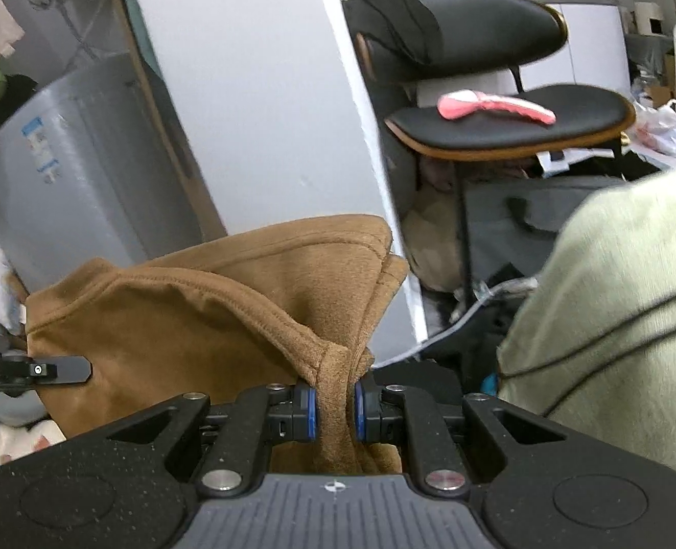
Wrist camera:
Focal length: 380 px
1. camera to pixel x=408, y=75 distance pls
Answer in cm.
It's 82.0 centimetres away.
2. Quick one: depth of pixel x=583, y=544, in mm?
Its depth is about 36 millimetres.
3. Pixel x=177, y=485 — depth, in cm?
The camera is 5.2 centimetres from pixel x=177, y=485.
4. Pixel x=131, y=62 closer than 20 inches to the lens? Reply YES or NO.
NO.
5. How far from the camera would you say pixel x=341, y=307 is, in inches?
5.0 inches or so.
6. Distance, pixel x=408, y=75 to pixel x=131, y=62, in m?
Around 0.713 metres.
